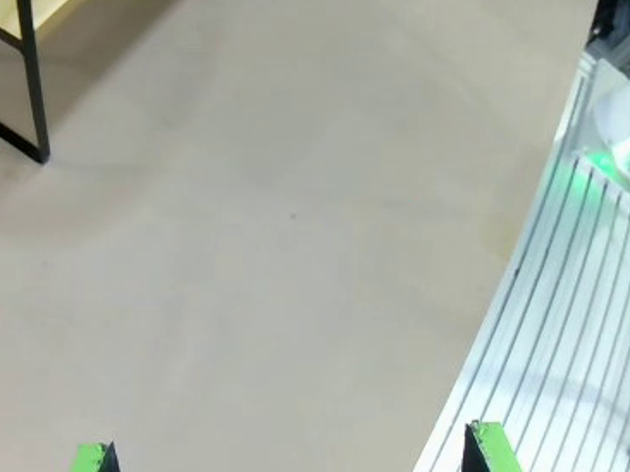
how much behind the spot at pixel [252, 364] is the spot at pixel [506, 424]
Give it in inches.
Something like 8.2 inches.
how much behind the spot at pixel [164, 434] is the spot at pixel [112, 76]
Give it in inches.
Something like 3.7 inches.
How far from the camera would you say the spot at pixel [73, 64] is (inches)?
The depth is 20.6 inches.
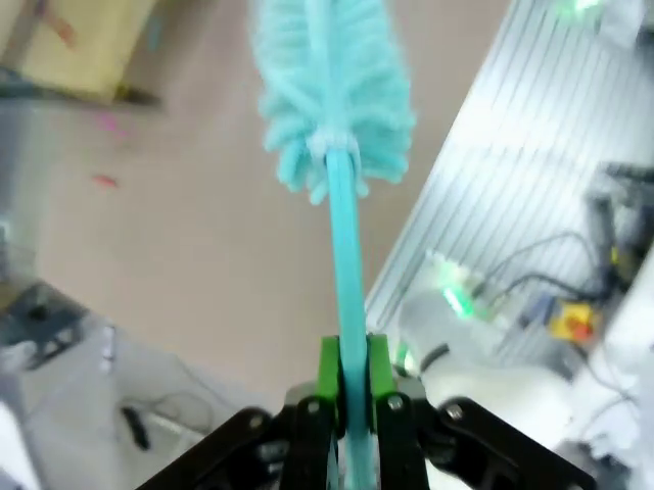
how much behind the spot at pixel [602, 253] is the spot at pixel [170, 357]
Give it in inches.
Something like 41.7 inches.
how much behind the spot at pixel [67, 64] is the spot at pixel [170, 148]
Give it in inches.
Something like 7.3 inches.
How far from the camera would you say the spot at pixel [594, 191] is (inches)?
The depth is 24.2 inches.
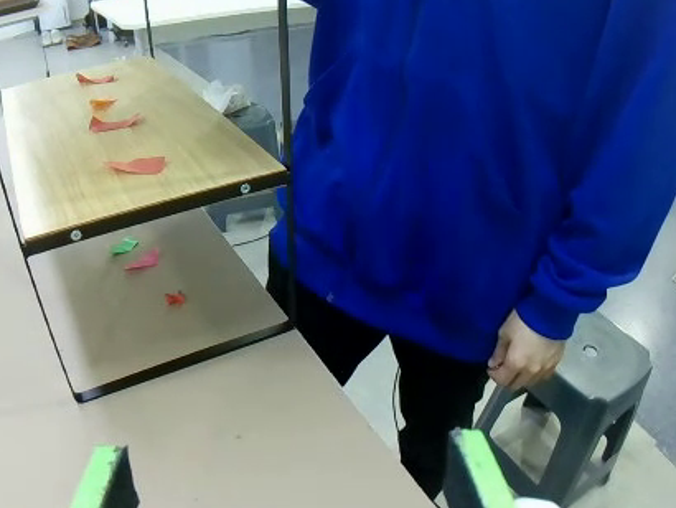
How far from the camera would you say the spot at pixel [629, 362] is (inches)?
The depth is 45.3 inches.
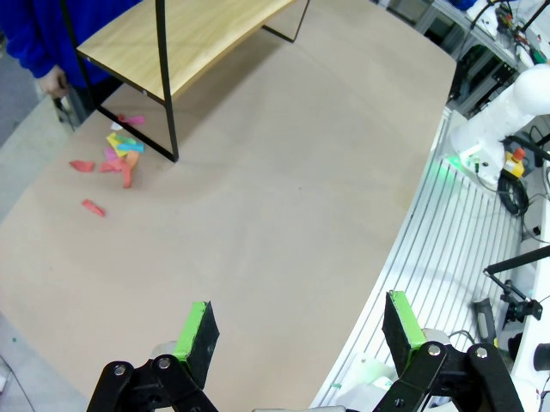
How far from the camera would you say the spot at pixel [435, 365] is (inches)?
The depth is 3.3 inches.
